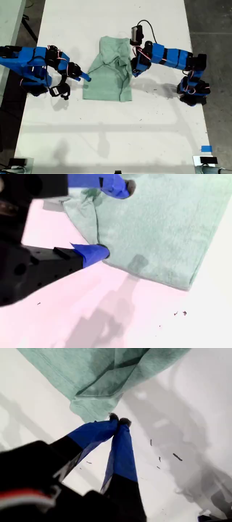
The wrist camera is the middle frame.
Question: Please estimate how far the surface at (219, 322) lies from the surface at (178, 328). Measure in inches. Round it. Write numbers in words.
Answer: One inch

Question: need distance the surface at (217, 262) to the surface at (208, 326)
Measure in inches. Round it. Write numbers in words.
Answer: Two inches

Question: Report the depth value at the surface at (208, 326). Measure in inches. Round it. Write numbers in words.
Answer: Four inches

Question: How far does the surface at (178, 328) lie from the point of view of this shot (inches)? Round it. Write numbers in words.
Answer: Four inches

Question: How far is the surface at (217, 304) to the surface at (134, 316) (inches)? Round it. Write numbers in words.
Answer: Three inches

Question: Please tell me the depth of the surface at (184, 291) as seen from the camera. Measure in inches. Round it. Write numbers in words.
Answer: Five inches

